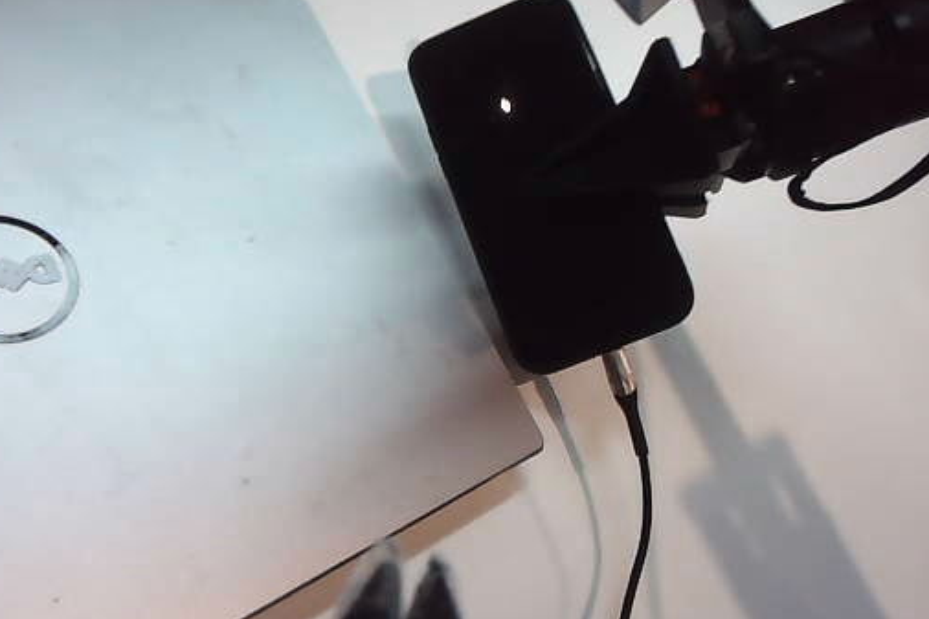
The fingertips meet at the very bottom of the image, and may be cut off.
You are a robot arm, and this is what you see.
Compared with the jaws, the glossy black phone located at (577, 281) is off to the right.
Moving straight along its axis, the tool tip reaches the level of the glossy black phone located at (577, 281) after 23.2 centimetres.
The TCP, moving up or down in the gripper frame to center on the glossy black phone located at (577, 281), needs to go 9.7 centimetres down.
